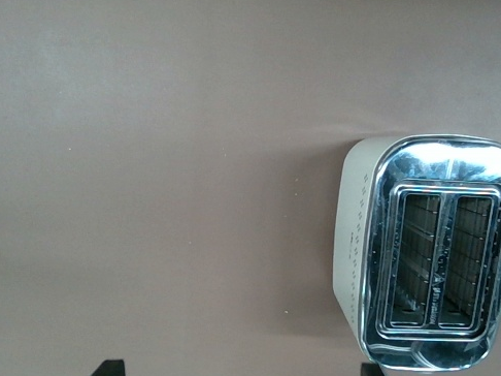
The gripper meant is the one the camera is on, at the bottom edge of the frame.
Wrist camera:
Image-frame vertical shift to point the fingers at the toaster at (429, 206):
Up.
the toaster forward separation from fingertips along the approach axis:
25 cm.
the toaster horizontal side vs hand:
Right.
